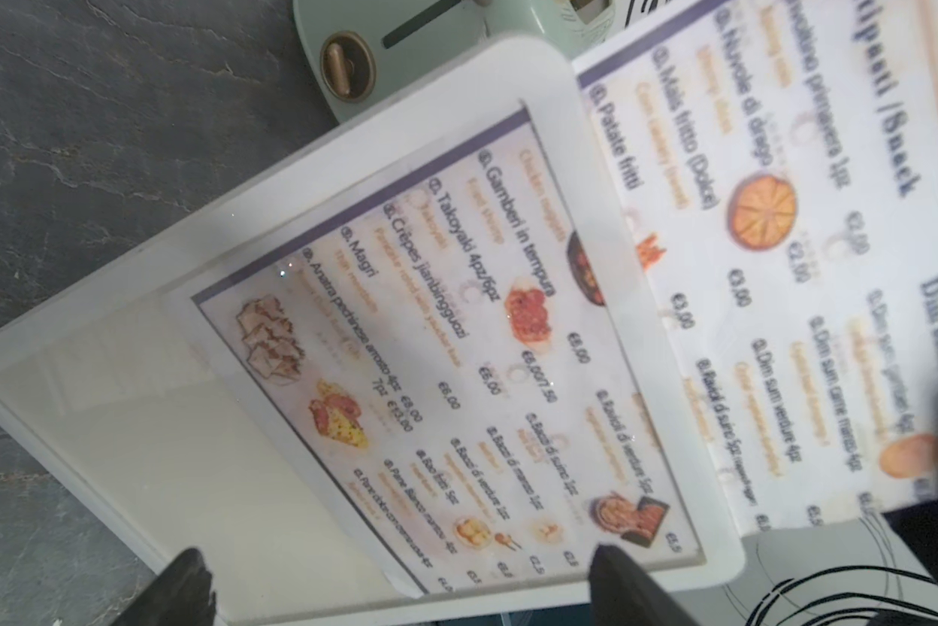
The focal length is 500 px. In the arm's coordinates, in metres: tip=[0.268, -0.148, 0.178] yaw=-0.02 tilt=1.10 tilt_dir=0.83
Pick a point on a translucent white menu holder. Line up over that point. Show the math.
Translucent white menu holder: at (118, 403)
Where the gripper would land: (73, 483)
Error right in the image ≈ -0.008 m, ignoring height (the point only appears right of the landing spot because of the viewpoint)
Error up in the image ≈ 0.026 m
Image right, in the arm's axes = (cos(yaw), sin(yaw)) = (cos(-0.02), sin(-0.02)) = (1.000, -0.020)
Image up, in the arm's axes = (-sin(yaw), cos(yaw)) = (0.020, 1.000)
Move = error right × image right + error up × image up = -0.008 × (1.000, -0.020) + 0.026 × (0.020, 1.000) = (-0.007, 0.026) m
Target = tip + move = (0.268, -0.148) + (-0.007, 0.026) = (0.261, -0.122) m
Length of the move = √((-0.007)² + 0.026²) = 0.027 m
Lined up to begin with (within 0.02 m)? 0.027 ≥ 0.02, so no
